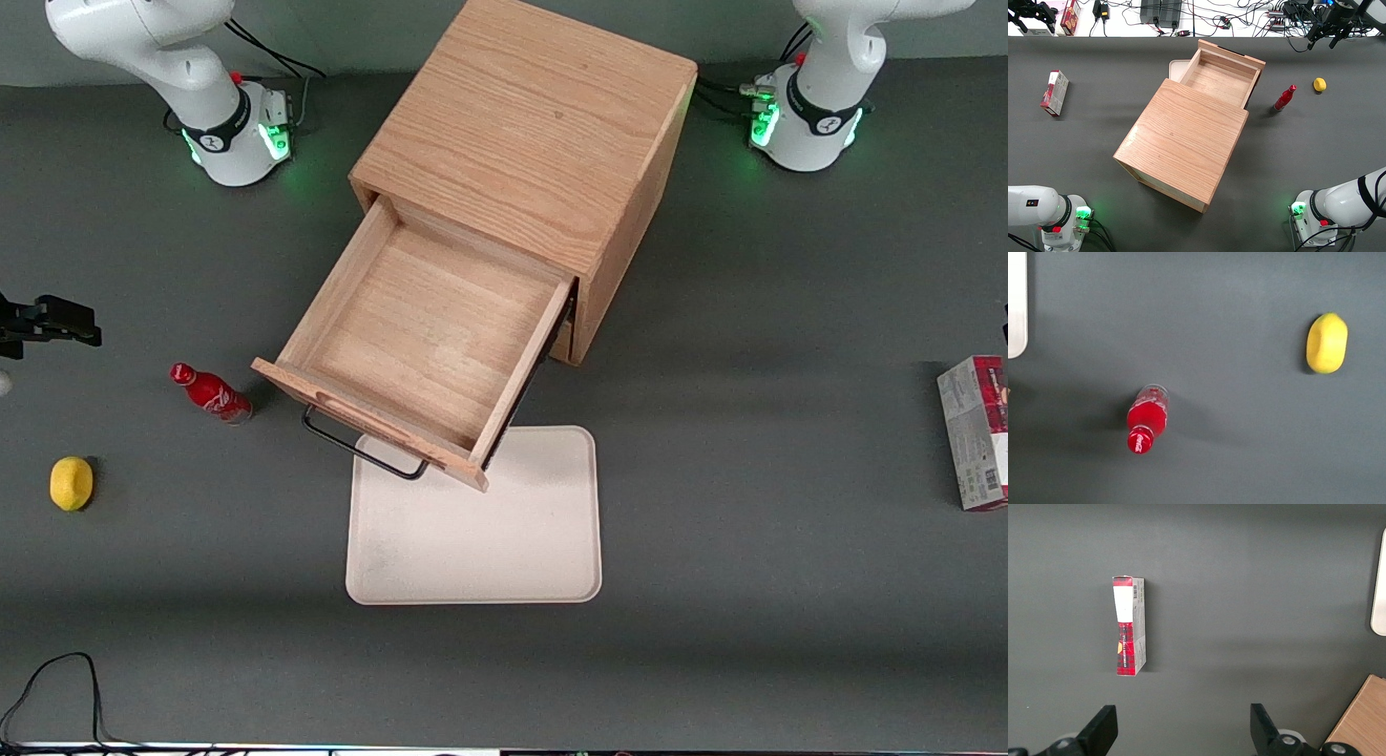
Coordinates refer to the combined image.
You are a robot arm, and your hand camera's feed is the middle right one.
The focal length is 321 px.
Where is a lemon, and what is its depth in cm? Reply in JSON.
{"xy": [1326, 343], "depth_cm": 44.6}
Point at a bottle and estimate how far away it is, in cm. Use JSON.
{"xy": [1146, 419], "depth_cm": 38.9}
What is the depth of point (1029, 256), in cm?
48.0
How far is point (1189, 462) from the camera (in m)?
0.56
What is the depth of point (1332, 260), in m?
0.46
